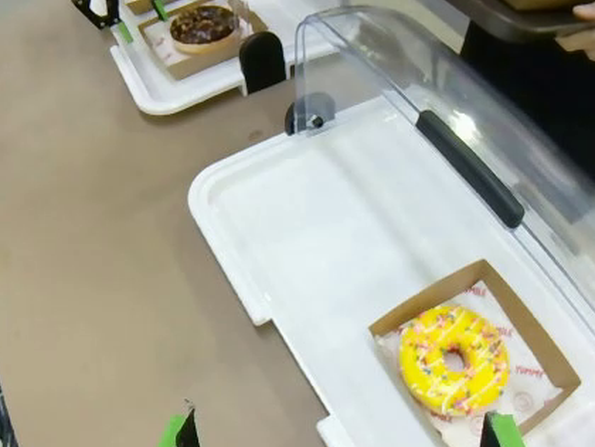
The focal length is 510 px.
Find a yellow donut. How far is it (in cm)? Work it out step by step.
Position in the image: (444, 329)
Edges: (454, 305), (454, 415)
Size in pixels = 415 - 305 = 110 px
Actual size ≈ 9.1 cm
Depth = focal length · actual size / size in pixels = 510 · 9.1 / 110 = 42.2 cm
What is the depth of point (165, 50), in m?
0.629
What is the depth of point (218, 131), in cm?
56.4
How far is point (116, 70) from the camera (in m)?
0.623
